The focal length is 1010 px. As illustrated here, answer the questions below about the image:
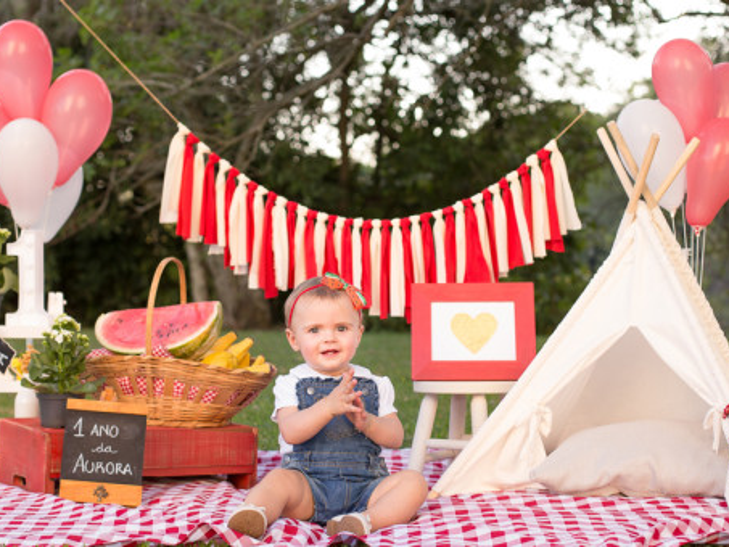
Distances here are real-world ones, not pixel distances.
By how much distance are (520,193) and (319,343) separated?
5.63 ft

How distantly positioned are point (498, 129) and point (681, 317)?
11.2 meters

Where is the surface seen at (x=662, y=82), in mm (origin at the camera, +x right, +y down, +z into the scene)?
(1341, -859, 4575)

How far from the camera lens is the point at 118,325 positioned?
13.9 feet

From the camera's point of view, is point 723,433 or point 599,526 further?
point 723,433

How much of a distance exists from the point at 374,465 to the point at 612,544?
3.12 feet

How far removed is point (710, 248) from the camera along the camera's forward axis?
59.7 feet

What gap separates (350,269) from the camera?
5.00m

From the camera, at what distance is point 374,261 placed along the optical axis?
16.4ft

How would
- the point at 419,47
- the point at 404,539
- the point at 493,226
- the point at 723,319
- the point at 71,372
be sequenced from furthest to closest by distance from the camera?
the point at 723,319 → the point at 419,47 → the point at 493,226 → the point at 71,372 → the point at 404,539

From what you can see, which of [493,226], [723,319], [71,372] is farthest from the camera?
[723,319]

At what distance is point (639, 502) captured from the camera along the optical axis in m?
3.78

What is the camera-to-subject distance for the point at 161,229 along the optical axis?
1779cm

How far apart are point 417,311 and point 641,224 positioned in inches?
39.2

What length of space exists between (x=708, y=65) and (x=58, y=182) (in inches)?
121

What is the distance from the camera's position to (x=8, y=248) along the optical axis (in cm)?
457

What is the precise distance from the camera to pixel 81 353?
3.92 metres

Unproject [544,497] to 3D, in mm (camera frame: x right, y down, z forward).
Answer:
(691, 861, 3891)

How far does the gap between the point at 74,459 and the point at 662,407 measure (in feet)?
8.26

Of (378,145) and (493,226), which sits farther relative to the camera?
(378,145)

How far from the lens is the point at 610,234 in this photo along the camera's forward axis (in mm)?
20013

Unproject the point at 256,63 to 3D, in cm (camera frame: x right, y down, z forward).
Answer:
(-115, -224, 1077)

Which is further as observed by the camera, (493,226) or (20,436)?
(493,226)
